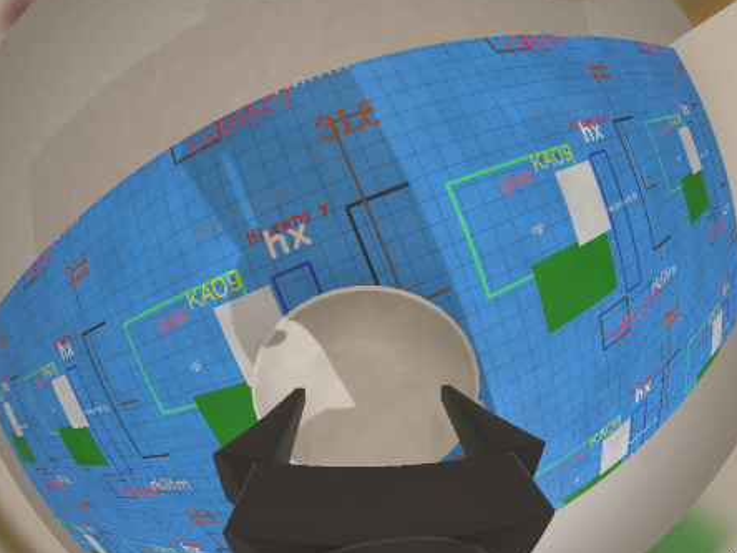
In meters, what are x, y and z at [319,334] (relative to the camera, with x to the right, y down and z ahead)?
(-0.035, 0.042, 0.207)

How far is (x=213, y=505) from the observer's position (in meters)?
0.22

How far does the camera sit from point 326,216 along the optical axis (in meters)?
0.21

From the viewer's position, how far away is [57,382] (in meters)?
0.21

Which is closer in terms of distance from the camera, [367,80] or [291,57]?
[367,80]

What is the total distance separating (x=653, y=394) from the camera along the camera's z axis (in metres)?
0.24

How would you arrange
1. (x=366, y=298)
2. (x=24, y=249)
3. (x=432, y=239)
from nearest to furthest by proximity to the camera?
(x=366, y=298) < (x=432, y=239) < (x=24, y=249)

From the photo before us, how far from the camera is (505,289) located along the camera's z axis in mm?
221

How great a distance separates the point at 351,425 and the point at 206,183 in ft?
0.74

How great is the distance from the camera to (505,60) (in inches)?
8.22

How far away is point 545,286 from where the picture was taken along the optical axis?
22.2 centimetres

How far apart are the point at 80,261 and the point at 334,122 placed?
29.2 cm

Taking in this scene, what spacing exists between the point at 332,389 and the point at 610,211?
0.31 m

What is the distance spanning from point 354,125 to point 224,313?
0.18 meters

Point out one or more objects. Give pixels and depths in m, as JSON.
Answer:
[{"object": "bowl", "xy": [367, 377], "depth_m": 0.216}]

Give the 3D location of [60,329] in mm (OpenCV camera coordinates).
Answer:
(-355, 66, 205)

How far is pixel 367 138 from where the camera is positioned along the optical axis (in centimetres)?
20.9

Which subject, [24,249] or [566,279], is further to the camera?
[24,249]
